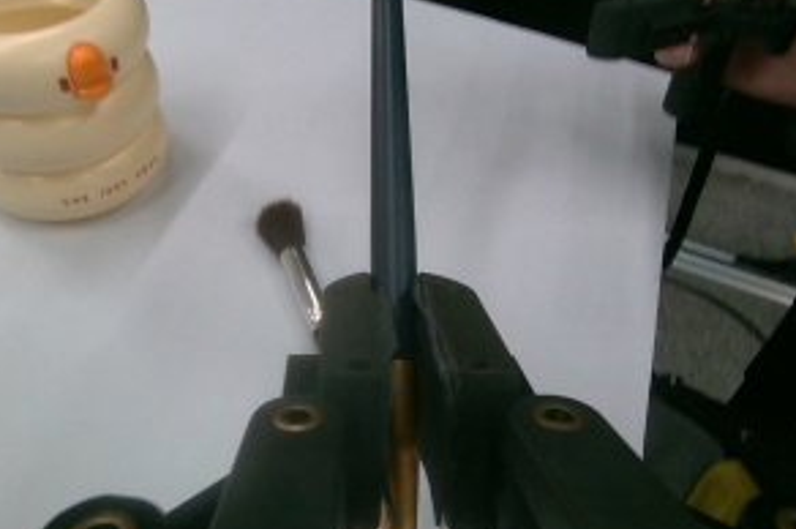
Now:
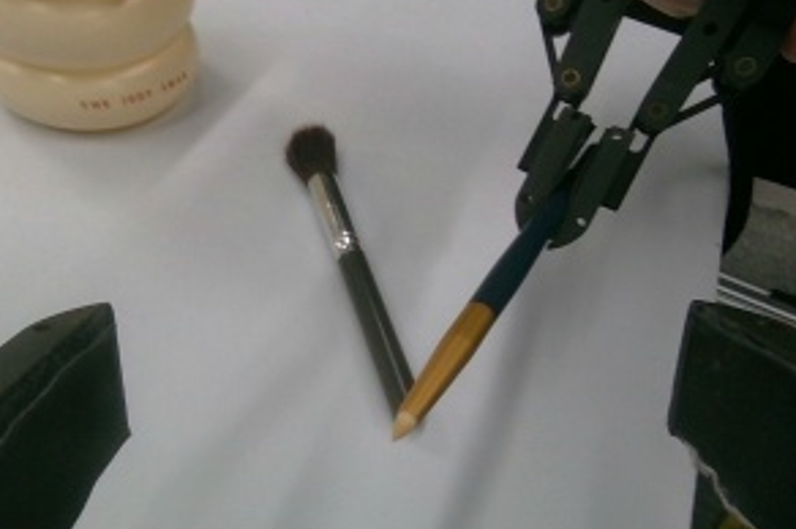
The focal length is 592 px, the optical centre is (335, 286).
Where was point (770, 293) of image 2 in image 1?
[735, 258]
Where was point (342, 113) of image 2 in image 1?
[307, 177]
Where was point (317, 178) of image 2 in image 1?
[288, 252]
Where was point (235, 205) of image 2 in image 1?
[214, 283]
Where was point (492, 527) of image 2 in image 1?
out of view
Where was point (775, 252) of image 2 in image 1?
[739, 218]
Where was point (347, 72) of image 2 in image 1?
[309, 128]
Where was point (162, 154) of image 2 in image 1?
[141, 235]
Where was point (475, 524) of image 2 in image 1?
out of view
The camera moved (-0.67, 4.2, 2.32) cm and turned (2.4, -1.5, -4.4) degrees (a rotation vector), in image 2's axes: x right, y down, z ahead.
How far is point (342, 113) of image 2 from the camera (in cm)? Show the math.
Same point in image 1: (307, 177)
Lens distortion: small
Without the rotation = (307, 177) rotated by (-2.4, 1.5, 4.4) degrees = (330, 201)
Disparity in y = 201 - 113 = 88 px
Pixels from centre = 201 - 286 = -85 px
Depth = (focal length × move down - pixels from centre × move ahead) / disparity = (592 × 4.2 - (-85) × 2.32) / 88 = (2486.4 - (-197.2)) / 88 = 2683.6 / 88 = 30.5 cm
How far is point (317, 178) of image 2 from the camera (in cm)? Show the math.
Same point in image 1: (288, 252)
Lens distortion: small
Without the rotation = (288, 252) rotated by (-2.4, 1.5, 4.4) degrees = (305, 274)
Disparity in y = 274 - 178 = 96 px
Pixels from centre = 274 - 286 = -12 px
Depth = (focal length × move down - pixels from centre × move ahead) / disparity = (592 × 4.2 - (-12) × 2.32) / 96 = (2486.4 - (-27.84)) / 96 = 2514.24 / 96 = 26.2 cm
